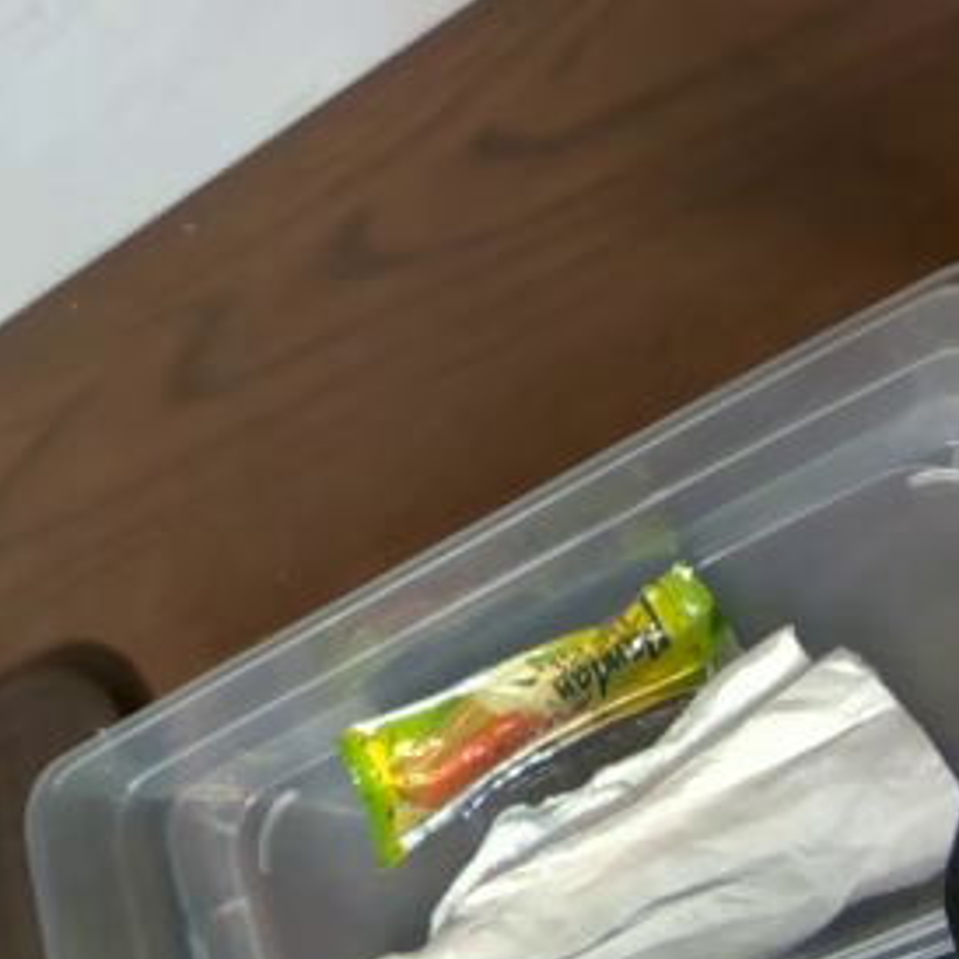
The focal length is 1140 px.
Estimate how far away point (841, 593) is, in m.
0.349
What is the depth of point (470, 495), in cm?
42.6
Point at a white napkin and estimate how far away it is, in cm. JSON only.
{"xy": [677, 869], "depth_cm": 32.8}
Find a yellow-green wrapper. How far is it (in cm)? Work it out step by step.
Pixel: (460, 740)
Edge pixels: (364, 801), (711, 598)
Span in the image = √((711 - 364)² + (801 - 598)²) = 402 px
True span ≈ 13.1 cm
Depth = focal length · true span / span in the image = 1140 · 13.1 / 402 = 37.1 cm
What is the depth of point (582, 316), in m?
0.427
